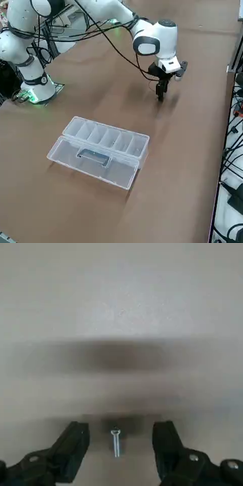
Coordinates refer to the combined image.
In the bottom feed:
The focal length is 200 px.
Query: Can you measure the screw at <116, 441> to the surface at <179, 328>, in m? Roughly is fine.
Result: roughly 0.12 m
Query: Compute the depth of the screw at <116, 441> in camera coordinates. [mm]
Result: 180 mm.
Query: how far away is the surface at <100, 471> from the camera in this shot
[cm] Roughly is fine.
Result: Its depth is about 19 cm.
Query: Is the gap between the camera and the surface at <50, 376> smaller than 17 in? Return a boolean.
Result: true
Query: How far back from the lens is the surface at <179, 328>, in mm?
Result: Roughly 167 mm from the viewpoint.
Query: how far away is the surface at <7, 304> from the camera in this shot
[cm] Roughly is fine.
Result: 17 cm.
